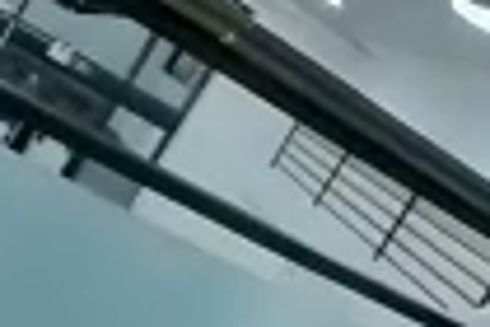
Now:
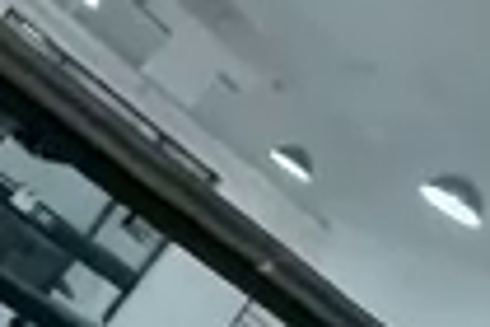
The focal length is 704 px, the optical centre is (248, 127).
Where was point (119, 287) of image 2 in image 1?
[164, 128]
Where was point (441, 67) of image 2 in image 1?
out of view
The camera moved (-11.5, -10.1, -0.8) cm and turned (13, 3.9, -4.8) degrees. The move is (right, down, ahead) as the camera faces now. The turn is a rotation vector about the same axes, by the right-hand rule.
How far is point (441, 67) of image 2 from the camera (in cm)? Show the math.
In image 1: out of view, so can't triangulate
Depth ≈ 461.6 cm
